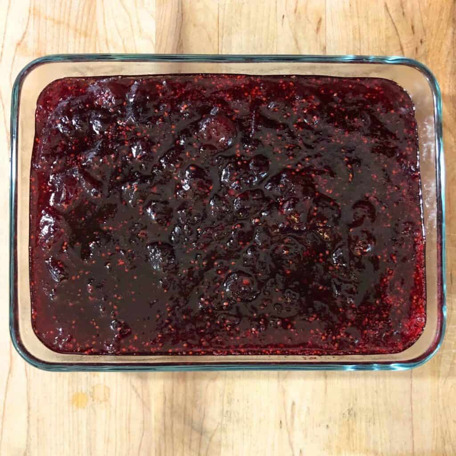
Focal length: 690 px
Q1. What distance separates the dark red jam from the camera? Report lengths in mm. Tell me briefly.
A1. 345mm from the camera.

Q2. how long the dark red jam is? Report lengths in mm. Answer in a sentence.
A2. I make the dark red jam about 195mm.

Q3. In this image, is the glass baking dish located at 255,67 narrower than 130mm? (yes/no)
A3. No

